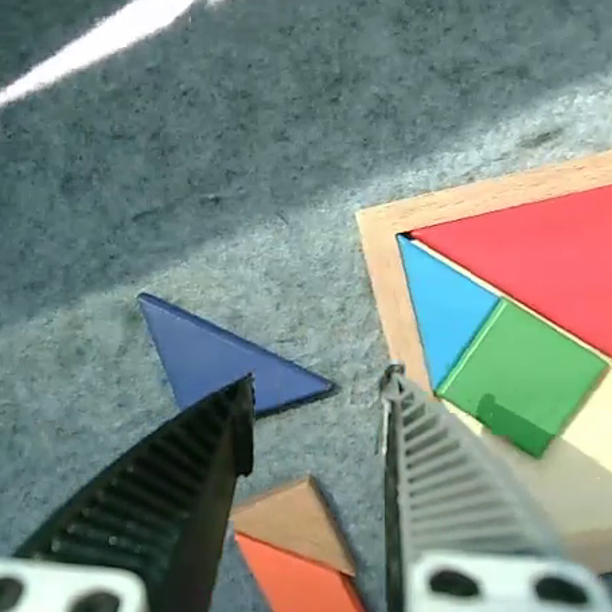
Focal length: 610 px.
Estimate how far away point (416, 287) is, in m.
0.179
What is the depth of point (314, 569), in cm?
18.8
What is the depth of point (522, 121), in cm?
18.2
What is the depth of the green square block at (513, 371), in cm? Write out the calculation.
Physical span ≈ 3.5 cm
Opposite edges: (471, 343), (573, 413)
Apparent span = √((573 − 471)² + (413 − 343)²) = 124 px
Depth = focal length × physical span / apparent span = 610 × 3.5 / 124 = 17.2 cm
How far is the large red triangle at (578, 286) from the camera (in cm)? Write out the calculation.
Physical span ≈ 4.3 cm
Opposite edges: (559, 198), (592, 345)
Apparent span = √((592 − 559)² + (345 − 198)²) = 151 px
Depth = focal length × physical span / apparent span = 610 × 4.3 / 151 = 17.4 cm
